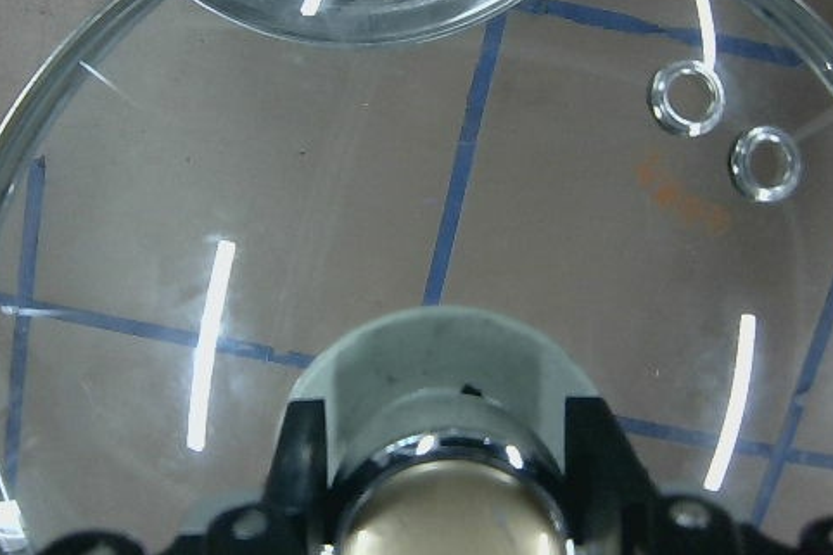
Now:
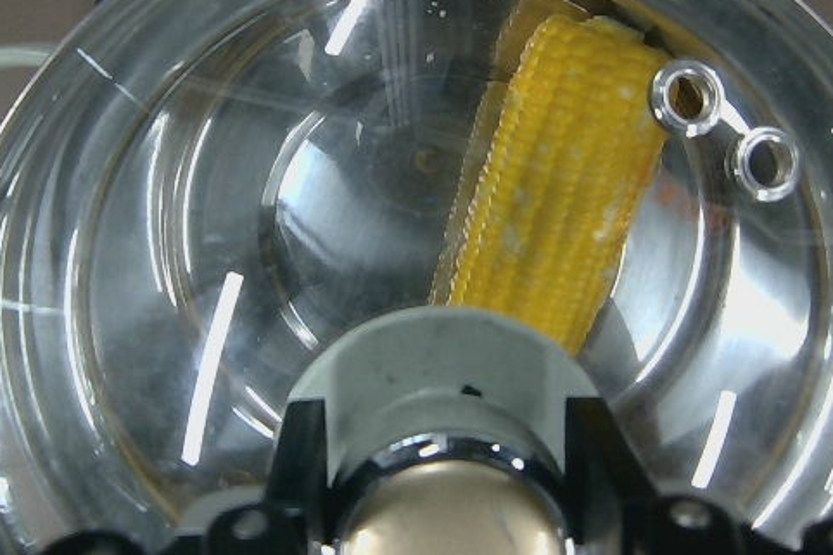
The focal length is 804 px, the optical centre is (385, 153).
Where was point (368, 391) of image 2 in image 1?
moved
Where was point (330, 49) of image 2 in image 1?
out of view
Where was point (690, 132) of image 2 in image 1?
moved
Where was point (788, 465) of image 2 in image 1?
out of view
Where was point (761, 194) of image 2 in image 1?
moved
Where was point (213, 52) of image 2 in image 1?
out of view
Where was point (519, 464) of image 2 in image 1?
moved
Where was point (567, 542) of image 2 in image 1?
moved
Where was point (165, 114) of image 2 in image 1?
out of view
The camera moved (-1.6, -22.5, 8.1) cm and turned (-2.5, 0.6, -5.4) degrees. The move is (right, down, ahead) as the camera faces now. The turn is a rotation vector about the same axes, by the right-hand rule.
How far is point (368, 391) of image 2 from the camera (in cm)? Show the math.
Match in image 1: it moved, so can't triangulate
Estimated depth ≈ 16.0 cm
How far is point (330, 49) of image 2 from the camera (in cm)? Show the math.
Match in image 1: out of view, so can't triangulate
Estimated depth ≈ 26.6 cm
